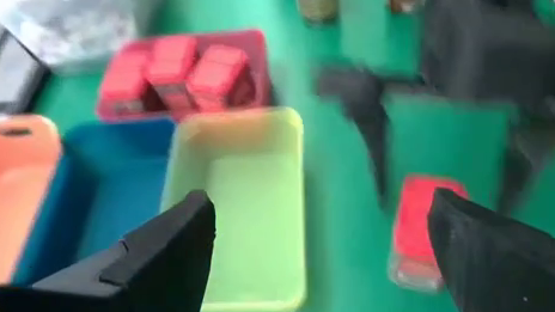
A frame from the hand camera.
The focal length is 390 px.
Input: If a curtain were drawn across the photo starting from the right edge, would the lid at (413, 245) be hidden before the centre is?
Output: yes
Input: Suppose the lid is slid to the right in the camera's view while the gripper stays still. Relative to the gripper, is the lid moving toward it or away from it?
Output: away from it
